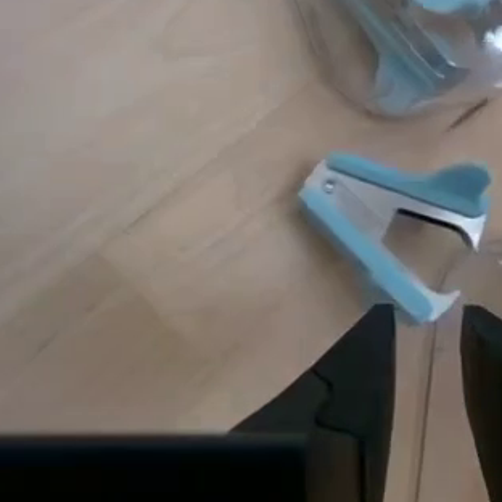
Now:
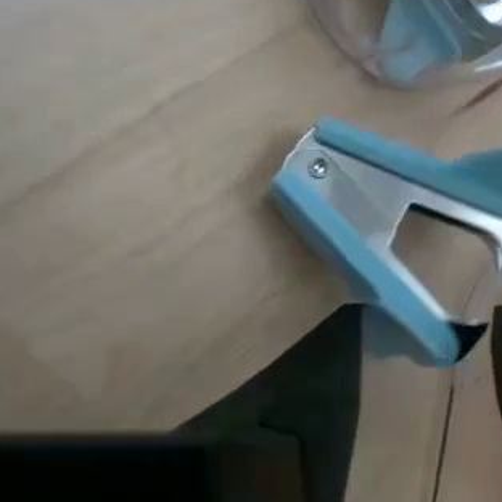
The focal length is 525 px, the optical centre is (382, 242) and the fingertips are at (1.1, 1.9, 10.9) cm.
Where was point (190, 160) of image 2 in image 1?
[244, 184]
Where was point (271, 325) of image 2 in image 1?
[304, 294]
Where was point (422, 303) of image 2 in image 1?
[407, 279]
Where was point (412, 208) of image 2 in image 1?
[399, 211]
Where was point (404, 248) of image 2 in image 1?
[394, 240]
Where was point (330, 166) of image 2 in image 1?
[337, 184]
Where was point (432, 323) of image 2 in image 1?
[415, 295]
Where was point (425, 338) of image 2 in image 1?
[410, 307]
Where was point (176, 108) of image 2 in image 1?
[233, 151]
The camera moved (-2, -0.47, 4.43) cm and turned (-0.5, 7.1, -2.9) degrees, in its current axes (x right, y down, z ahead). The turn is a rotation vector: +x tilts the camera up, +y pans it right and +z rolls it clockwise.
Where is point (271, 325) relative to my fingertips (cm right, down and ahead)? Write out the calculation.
In image 1: (304, 294)
Lens distortion: small
Without the rotation = (304, 294) rotated by (0.5, -7.1, 2.9) degrees = (234, 285)
Disparity in y = 285 - 325 = -40 px
Pixels from centre = 285 - 242 = 43 px
Depth = (focal length · move down - pixels from centre · move ahead) / disparity = (525 · (-0.47) - 43 · 4.43) / (-40) = (-246.75 - 190.49) / (-40) = -437.24 / (-40) = 10.9 cm
Right of the camera = (x - centre x) · depth / focal length = (271 - 382) · 10.9 / 525 = -2.3 cm
Down from the camera = (y - centre y) · depth / focal length = (325 - 242) · 10.9 / 525 = 1.7 cm
From the fingertips = (right, down, depth) - fingertips = (-2.3, 1.7, 10.9) - (1.1, 1.9, 10.9) = (-3.4, -0.2, 0.0) cm
Between the fingers? maybe
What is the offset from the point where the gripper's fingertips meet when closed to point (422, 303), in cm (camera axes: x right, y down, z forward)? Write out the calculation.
In image 1: (407, 279)
Lens distortion: small
Without the rotation = (407, 279) rotated by (0.5, -7.1, 2.9) degrees = (340, 274)
Disparity in x = 340 - 422 = -82 px
Pixels from centre = 340 - 382 = -42 px
Depth = (focal length · move right - pixels from centre · move ahead) / disparity = (525 · (-2) - (-42) · 4.43) / (-82) = (-1050 - (-186.06)) / (-82) = -863.94 / (-82) = 10.5 cm
Right of the camera = (x - centre x) · depth / focal length = (422 - 382) · 10.5 / 525 = 0.8 cm
Down from the camera = (y - centre y) · depth / focal length = (303 - 242) · 10.5 / 525 = 1.2 cm
From the fingertips = (right, down, depth) - fingertips = (0.8, 1.2, 10.5) - (1.1, 1.9, 10.9) = (-0.3, -0.7, -0.4) cm
Between the fingers? yes
